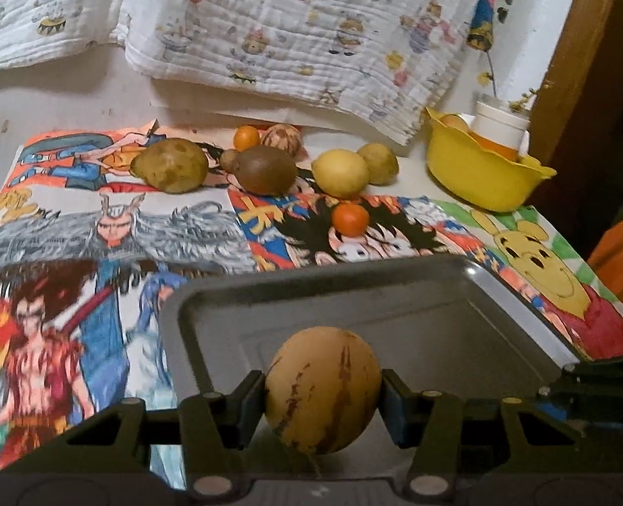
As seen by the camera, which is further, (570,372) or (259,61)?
(259,61)

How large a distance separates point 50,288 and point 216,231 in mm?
143

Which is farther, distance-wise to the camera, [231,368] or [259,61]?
[259,61]

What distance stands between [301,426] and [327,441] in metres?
0.012

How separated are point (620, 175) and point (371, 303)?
0.687 meters

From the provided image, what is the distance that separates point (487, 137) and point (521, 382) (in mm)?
363

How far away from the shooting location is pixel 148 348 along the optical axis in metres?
0.191

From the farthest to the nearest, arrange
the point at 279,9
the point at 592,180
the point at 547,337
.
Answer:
the point at 592,180 → the point at 279,9 → the point at 547,337

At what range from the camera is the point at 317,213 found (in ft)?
1.214

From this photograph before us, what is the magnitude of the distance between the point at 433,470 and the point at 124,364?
0.176m

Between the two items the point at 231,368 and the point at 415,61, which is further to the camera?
the point at 415,61

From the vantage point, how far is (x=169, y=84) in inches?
15.00

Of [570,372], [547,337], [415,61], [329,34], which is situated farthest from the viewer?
[415,61]

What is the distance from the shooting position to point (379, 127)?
52.1cm

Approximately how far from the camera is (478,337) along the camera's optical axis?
0.272m

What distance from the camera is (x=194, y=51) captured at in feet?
1.110

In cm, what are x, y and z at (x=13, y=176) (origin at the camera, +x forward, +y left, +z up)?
(29.1, 31.7, 9.1)

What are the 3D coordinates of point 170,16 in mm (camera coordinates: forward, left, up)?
(295, 141, 241)

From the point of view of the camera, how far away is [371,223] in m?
0.377

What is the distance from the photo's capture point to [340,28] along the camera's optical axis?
41.1cm

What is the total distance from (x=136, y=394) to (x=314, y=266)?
6.12 inches

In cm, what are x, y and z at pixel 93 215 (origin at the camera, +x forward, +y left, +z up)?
(27.2, 18.5, 3.6)

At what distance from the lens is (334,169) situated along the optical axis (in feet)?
1.266
